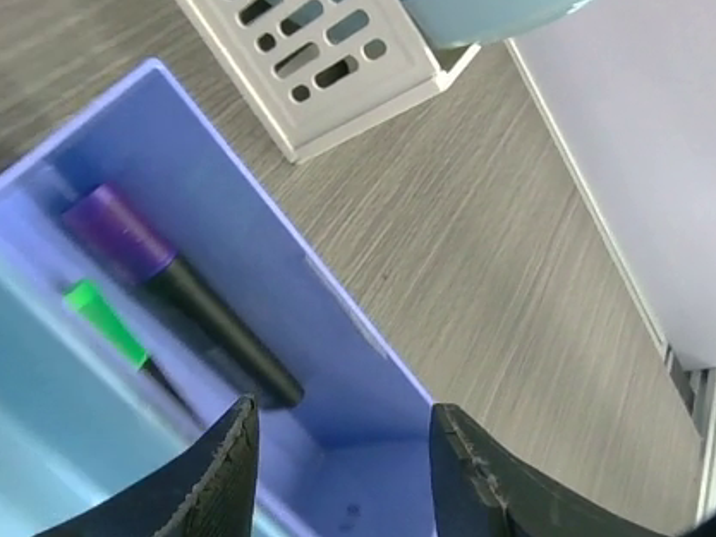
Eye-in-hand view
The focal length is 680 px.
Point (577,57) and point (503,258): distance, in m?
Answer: roughly 0.242 m
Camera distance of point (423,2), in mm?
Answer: roughly 239 mm
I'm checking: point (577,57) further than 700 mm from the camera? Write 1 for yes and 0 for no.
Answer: 0
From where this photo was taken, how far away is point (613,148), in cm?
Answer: roughly 61.7 cm
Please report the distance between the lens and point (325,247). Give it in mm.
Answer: roughly 320 mm
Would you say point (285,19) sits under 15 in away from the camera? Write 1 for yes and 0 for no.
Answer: 1
